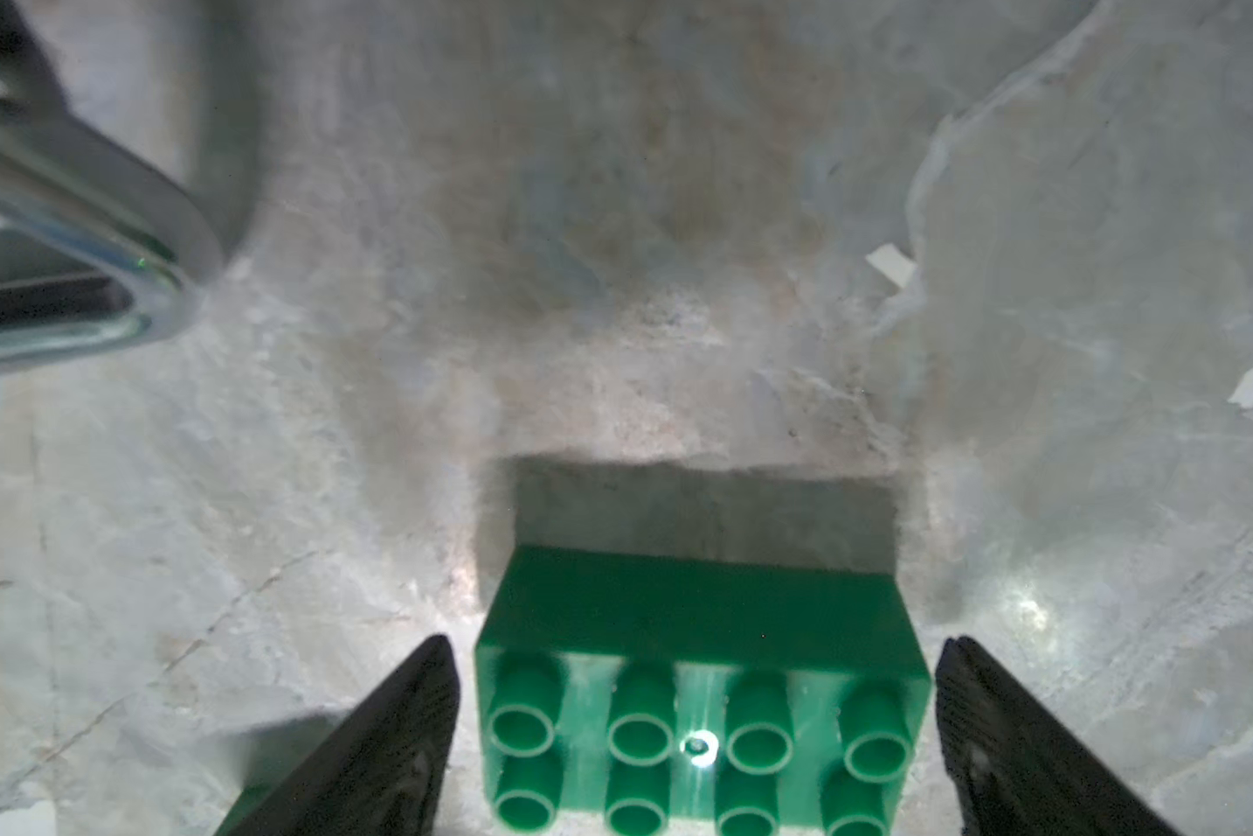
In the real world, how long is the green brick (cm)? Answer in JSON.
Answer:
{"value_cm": 6.5}
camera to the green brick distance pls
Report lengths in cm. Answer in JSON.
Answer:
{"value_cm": 8.5}
